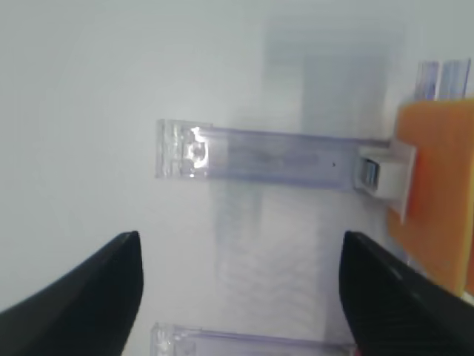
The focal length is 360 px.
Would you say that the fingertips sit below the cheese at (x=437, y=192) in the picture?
Yes.

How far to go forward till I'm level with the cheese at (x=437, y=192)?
About 50 mm, forward only.

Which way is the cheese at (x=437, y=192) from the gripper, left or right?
Right, judging by the image.

